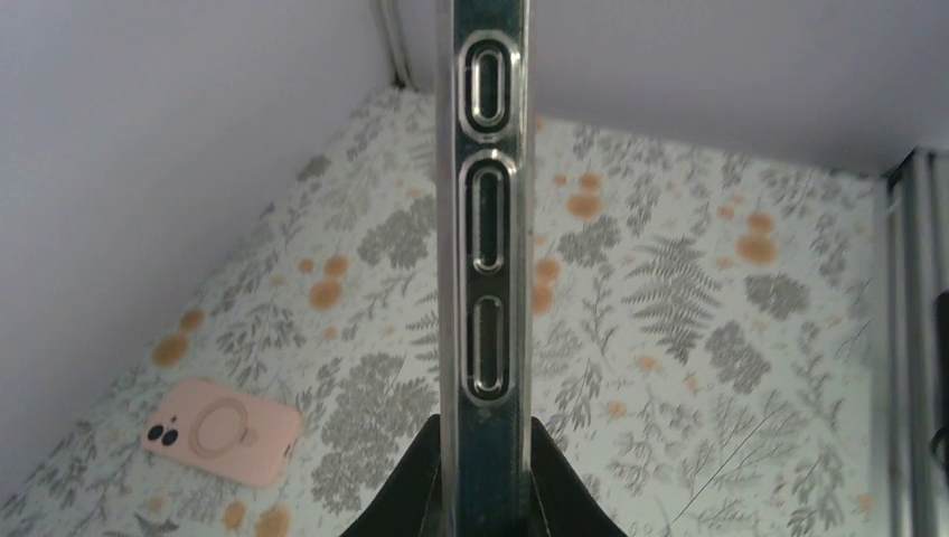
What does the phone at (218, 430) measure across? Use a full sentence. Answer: The phone at (218, 430) is roughly 7.7cm across.
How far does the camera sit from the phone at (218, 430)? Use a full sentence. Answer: The camera sees the phone at (218, 430) at a depth of 46.5cm.
